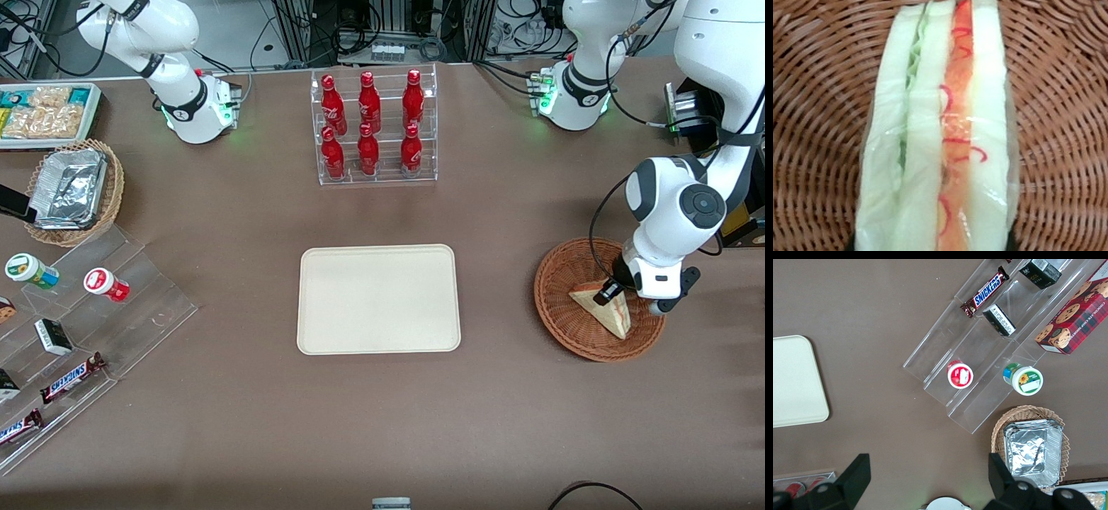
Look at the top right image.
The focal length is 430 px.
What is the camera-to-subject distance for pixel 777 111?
0.22 metres

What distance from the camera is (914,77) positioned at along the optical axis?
16.3 cm

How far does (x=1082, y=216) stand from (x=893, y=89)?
132 millimetres

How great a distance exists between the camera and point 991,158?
0.14 metres

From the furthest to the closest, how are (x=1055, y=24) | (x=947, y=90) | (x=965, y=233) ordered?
1. (x=1055, y=24)
2. (x=947, y=90)
3. (x=965, y=233)

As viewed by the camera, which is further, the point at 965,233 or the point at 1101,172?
the point at 1101,172

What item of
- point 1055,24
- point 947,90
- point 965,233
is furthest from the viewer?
point 1055,24

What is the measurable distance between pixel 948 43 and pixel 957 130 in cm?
4.4

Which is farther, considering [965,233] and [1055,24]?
[1055,24]

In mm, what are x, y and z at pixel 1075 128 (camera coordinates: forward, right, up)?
(222, 71, -1)

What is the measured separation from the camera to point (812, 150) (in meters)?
0.23

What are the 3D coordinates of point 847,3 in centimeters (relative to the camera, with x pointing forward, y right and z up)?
(21.3, -4.6, 6.1)

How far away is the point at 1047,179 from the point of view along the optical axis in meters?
0.23

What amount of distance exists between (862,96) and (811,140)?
0.115 ft

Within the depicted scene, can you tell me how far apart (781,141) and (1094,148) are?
164mm

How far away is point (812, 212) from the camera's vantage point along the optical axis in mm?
229

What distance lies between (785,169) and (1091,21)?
0.17 meters

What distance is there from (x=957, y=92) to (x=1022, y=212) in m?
0.10

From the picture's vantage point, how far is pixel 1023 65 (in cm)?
21.7

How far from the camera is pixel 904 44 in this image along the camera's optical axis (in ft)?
0.58

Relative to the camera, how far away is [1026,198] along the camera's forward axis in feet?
0.75

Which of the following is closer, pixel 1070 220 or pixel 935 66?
pixel 935 66

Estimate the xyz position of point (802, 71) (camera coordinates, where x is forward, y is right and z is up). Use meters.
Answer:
(0.219, -0.069, 0.027)
